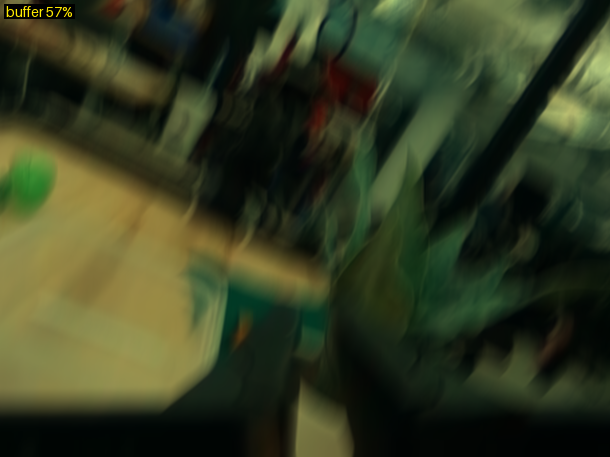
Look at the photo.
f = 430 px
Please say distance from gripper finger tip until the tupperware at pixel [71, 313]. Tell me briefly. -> 0.319 metres from the fingertips.
